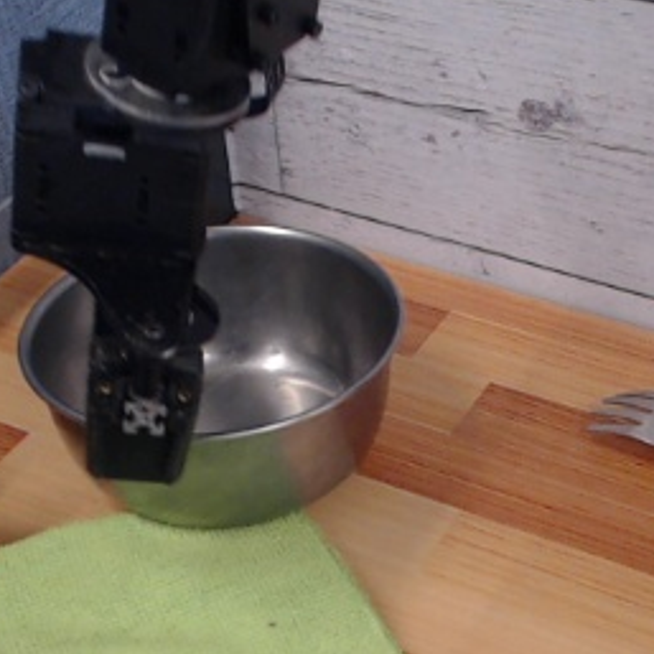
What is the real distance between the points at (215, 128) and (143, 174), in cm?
2.3
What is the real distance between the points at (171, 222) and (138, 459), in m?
0.07
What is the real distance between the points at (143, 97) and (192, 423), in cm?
8.5
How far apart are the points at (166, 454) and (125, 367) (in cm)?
4.0
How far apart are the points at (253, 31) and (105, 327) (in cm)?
13.7
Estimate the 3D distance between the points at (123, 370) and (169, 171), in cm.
5.0
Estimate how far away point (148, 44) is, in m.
0.36
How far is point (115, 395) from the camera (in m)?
0.40
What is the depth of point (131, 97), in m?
0.36
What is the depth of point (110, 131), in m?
0.37
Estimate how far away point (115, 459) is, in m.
0.42
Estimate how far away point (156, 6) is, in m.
0.35
